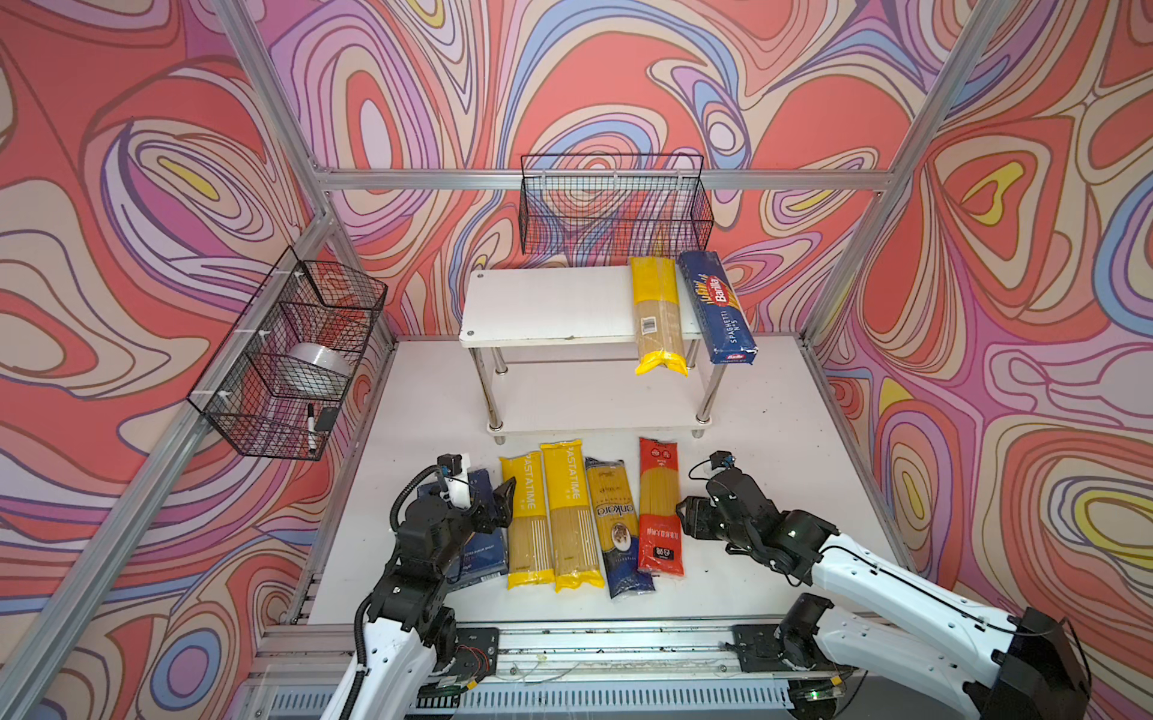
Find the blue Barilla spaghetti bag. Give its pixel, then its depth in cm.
(732, 346), 68.9 cm
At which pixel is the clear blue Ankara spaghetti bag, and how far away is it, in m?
(627, 566), 0.818 m
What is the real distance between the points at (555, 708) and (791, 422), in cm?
77.9
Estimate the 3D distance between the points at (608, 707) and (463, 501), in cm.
40.2
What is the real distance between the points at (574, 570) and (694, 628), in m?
0.235
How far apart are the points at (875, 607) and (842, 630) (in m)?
0.137
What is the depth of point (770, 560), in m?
0.583
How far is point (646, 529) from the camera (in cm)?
85.8
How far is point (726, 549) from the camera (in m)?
0.706
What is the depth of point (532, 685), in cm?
71.8
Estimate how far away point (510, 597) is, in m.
0.809
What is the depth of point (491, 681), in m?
0.729
